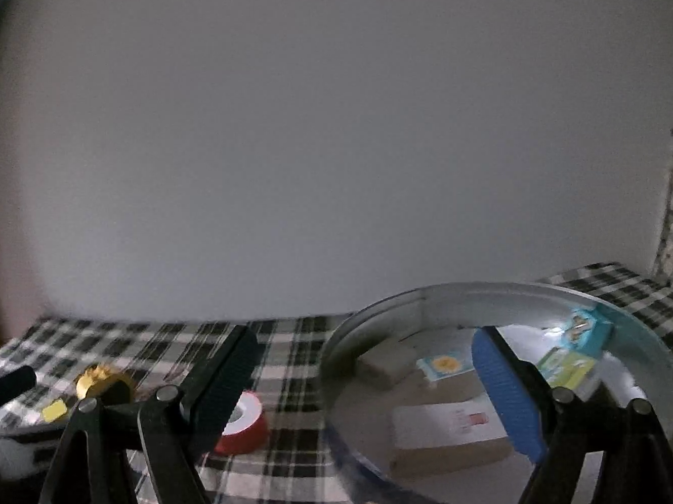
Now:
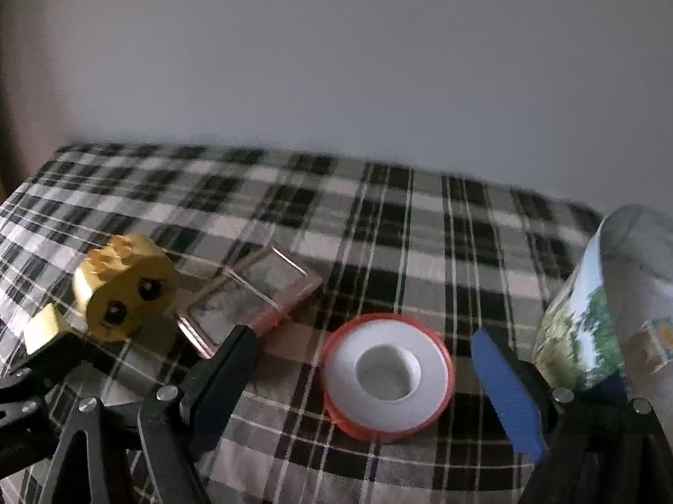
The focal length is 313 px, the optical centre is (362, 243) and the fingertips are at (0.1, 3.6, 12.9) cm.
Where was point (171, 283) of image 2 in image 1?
[132, 390]
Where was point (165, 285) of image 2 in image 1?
[130, 393]
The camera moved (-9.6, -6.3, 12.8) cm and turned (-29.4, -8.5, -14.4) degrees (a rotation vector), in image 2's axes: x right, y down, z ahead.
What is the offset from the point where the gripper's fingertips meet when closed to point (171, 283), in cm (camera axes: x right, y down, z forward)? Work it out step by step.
In image 1: (132, 390)
Lens distortion: too large to triangulate
Depth by eye ≈ 14.5 cm
Right of the camera ≈ -10.3 cm
Down from the camera ≈ 2.2 cm
From the fingertips = (right, down, depth) - fingertips = (-10.3, 2.2, 14.5) - (0.1, 3.6, 12.9) = (-10.4, -1.4, 1.6) cm
Between the fingers? no
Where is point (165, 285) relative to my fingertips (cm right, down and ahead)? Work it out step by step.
In image 1: (130, 393)
Lens distortion: too large to triangulate
Depth by eye ≈ 14.2 cm
Right of the camera ≈ -10.6 cm
Down from the camera ≈ 2.3 cm
From the fingertips = (right, down, depth) - fingertips = (-10.6, 2.3, 14.2) - (0.1, 3.6, 12.9) = (-10.7, -1.3, 1.3) cm
Between the fingers? no
